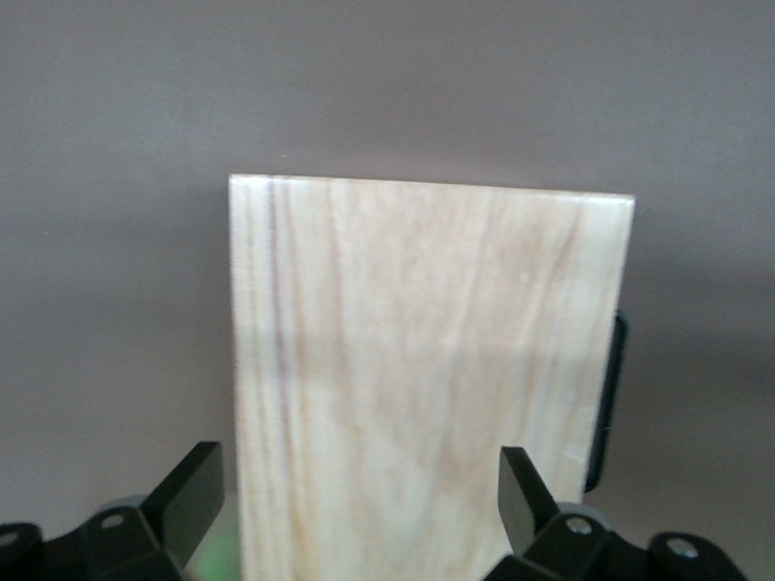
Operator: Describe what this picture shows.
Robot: A pale wood-grained board or block stands out against a plain grey surface, with two black gripper fingers at the bottom and part of a dark object showing at its right edge.
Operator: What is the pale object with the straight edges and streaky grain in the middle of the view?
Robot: It looks like a wooden board or block with a smooth, light finish.
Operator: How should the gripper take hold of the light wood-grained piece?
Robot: Grip opposite edges firmly and evenly.
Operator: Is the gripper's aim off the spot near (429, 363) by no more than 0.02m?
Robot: No
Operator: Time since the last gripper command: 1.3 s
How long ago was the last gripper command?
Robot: The last gripper command was 1.3 seconds ago.
